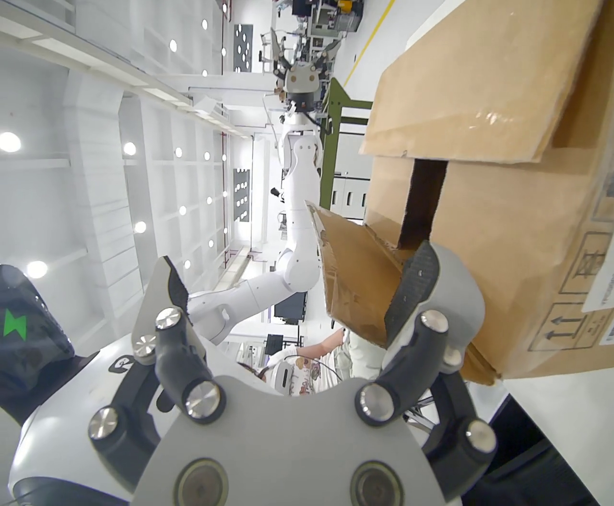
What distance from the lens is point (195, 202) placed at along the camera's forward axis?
6.286 metres

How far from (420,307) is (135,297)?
20.666 ft

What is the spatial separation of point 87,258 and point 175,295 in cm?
567.0

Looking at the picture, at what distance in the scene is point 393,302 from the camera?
0.098 m

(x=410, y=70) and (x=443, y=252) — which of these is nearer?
(x=443, y=252)

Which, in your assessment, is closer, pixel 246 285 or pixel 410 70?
pixel 410 70

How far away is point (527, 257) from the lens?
4.43 inches

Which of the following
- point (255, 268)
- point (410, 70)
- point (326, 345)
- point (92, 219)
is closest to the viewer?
point (410, 70)

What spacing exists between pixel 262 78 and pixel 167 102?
218.8cm

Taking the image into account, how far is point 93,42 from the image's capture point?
10.122 feet

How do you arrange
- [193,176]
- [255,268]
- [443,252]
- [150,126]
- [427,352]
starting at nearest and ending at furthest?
1. [427,352]
2. [443,252]
3. [150,126]
4. [193,176]
5. [255,268]

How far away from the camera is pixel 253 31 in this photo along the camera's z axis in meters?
5.435

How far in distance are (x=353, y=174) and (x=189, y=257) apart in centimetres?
559.6

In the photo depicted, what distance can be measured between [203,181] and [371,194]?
6999mm

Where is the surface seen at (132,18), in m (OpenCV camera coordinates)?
(-2.894, -3.922, 3.533)

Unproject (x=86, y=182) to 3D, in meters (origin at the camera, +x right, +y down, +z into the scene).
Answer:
(-3.769, -1.098, 3.828)

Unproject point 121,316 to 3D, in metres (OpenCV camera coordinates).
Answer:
(-3.842, 1.551, 4.757)

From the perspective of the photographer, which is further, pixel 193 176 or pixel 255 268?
pixel 255 268

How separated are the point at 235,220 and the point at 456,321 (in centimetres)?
766.8

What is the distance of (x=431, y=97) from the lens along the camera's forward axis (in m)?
0.186

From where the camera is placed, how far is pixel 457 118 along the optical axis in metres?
0.153

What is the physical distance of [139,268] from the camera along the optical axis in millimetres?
5104

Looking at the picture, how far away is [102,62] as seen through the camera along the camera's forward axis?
329.6 cm
